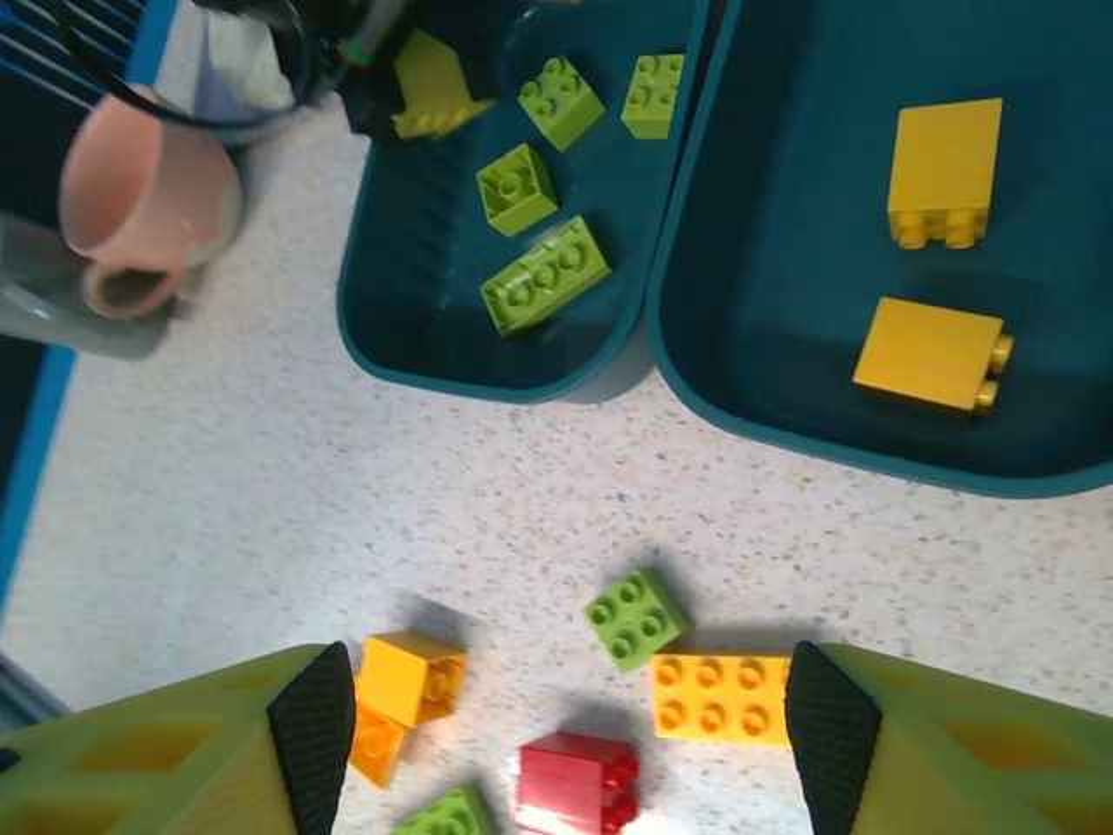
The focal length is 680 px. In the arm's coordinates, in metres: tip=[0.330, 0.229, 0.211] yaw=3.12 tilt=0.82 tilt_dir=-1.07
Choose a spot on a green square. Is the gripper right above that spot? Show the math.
Green square: pixel (635, 618)
Going straight down, the gripper lands at: (810, 613)
Error right in the image ≈ -0.066 m
Error up in the image ≈ -0.002 m
Image right, in the arm's axes = (cos(yaw), sin(yaw)) = (cos(3.12), sin(3.12)) = (-1.000, 0.022)
Image up, in the arm's axes = (-sin(yaw), cos(yaw)) = (-0.022, -1.000)
Move = error right · image right + error up · image up = -0.066 · (-1.000, 0.022) + (-0.002) · (-0.022, -1.000) = (0.066, 0.001) m
Target = tip + move = (0.330, 0.229) + (0.066, 0.001) = (0.396, 0.230) m
Length of the move = √(0.066² + 0.001²) = 0.066 m
Lined up (within 0.02 m)? 0.066 ≥ 0.02, so no
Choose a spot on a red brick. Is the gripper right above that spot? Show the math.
Red brick: pixel (578, 781)
Going straight down, the gripper lands at: (810, 613)
Error right in the image ≈ -0.089 m
Error up in the image ≈ -0.065 m
Image right, in the arm's axes = (cos(yaw), sin(yaw)) = (cos(3.12), sin(3.12)) = (-1.000, 0.022)
Image up, in the arm's axes = (-sin(yaw), cos(yaw)) = (-0.022, -1.000)
Move = error right · image right + error up · image up = -0.089 · (-1.000, 0.022) + (-0.065) · (-0.022, -1.000) = (0.090, 0.063) m
Target = tip + move = (0.330, 0.229) + (0.090, 0.063) = (0.420, 0.292) m
Length of the move = √(0.090² + 0.063²) = 0.110 m
Lined up (within 0.02 m)? 0.110 ≥ 0.02, so no
